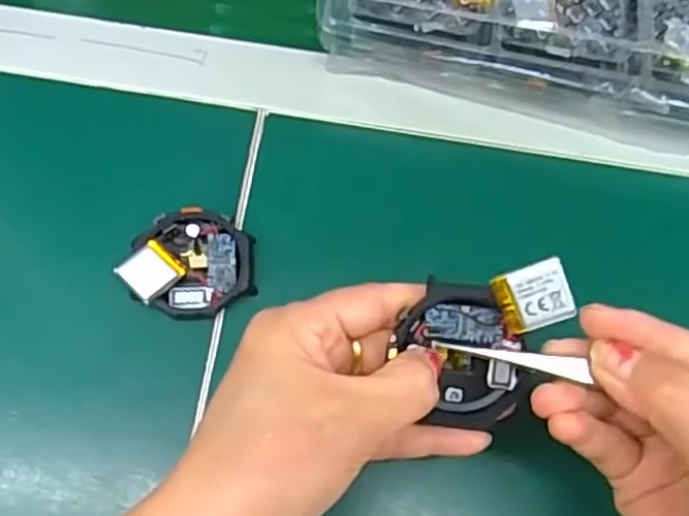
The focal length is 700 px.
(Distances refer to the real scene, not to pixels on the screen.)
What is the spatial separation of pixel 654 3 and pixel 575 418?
0.228 metres

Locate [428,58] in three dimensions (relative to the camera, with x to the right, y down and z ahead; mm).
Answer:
(41, -99, 350)

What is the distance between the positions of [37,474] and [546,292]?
0.682 ft

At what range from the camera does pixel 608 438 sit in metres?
0.245

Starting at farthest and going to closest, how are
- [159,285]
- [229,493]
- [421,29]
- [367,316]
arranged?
[421,29] > [159,285] > [367,316] > [229,493]

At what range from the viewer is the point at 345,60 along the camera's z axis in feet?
1.184

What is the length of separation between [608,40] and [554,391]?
18.9 centimetres

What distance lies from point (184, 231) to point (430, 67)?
147mm

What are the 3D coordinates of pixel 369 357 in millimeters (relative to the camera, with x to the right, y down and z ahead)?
(9, 36, 254)

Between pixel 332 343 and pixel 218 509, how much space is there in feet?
0.216

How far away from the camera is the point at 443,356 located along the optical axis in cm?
25.5

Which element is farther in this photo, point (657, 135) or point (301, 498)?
point (657, 135)

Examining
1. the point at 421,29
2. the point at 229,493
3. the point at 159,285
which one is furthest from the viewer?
the point at 421,29

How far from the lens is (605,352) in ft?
0.773

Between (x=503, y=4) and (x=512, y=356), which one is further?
(x=503, y=4)

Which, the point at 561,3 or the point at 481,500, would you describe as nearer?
the point at 481,500

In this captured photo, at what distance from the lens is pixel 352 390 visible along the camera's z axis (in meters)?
0.220

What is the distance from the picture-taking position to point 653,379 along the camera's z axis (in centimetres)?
22.4

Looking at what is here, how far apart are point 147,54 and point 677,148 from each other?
272 mm

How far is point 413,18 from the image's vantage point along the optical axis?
33.9 centimetres

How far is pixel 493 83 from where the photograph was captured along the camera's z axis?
0.351 metres

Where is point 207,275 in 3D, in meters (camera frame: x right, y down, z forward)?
(-0.060, 0.008, 0.307)

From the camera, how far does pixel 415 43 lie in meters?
0.346
